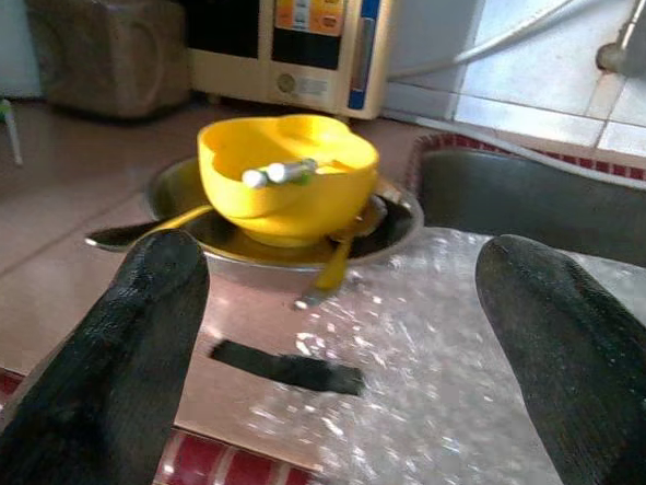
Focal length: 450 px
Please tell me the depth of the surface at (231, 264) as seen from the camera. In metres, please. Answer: 0.222 m.
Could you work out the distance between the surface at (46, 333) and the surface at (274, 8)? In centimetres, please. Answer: 37.4 cm.
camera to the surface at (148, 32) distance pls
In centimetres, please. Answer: 40.1 cm.
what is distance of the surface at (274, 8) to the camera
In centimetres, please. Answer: 44.0 cm.
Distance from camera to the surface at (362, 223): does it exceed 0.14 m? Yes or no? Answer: Yes.
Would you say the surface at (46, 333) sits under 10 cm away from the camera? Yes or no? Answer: No.
